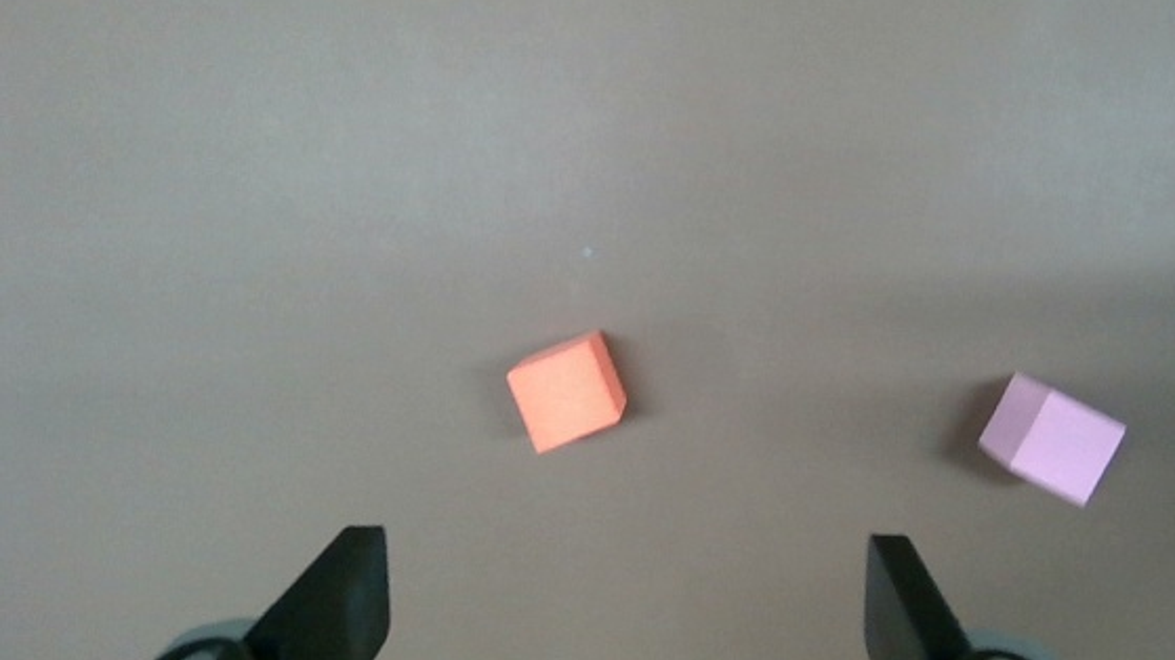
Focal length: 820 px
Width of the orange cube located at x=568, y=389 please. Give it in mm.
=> 71mm
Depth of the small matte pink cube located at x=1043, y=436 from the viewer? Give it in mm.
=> 556mm
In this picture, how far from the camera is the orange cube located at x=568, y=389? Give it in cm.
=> 56.7cm
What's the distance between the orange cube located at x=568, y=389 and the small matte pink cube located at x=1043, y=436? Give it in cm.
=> 32.8cm
